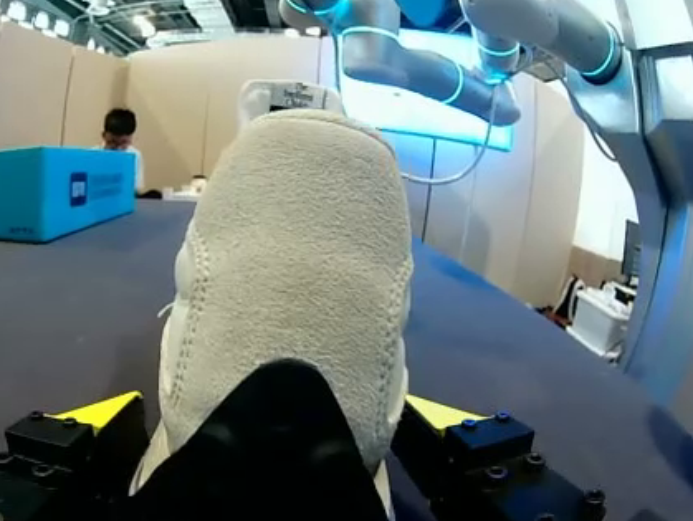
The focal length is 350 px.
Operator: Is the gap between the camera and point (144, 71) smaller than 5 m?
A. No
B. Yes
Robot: B
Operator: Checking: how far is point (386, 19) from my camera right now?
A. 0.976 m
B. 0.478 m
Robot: B
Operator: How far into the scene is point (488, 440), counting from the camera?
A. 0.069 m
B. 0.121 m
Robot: A
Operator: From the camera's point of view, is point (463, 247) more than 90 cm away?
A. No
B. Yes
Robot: B
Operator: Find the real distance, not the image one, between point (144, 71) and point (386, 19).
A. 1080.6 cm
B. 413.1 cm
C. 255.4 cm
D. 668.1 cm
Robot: C
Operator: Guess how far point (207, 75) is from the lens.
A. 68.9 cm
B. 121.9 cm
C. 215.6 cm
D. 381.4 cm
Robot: C
